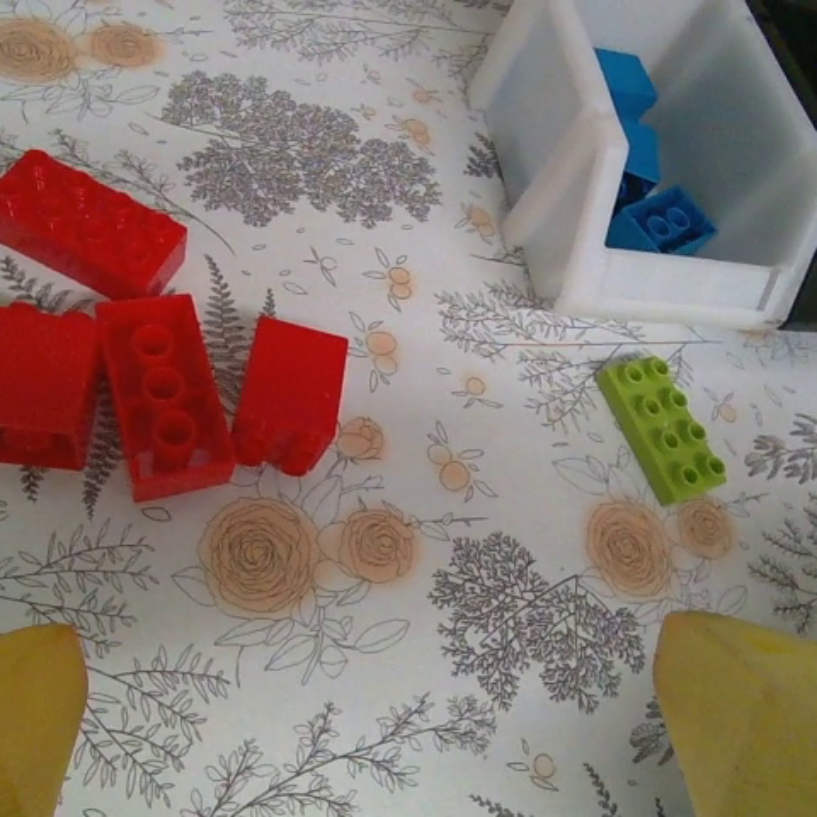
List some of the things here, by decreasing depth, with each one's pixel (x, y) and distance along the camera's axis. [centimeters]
blue toy brick: [632, 89], 34.4 cm
blue toy brick: [668, 222], 32.4 cm
blue toy brick: [642, 172], 31.8 cm
green toy brick: [654, 417], 28.0 cm
red toy brick: [291, 394], 21.3 cm
red toy brick: [176, 438], 21.1 cm

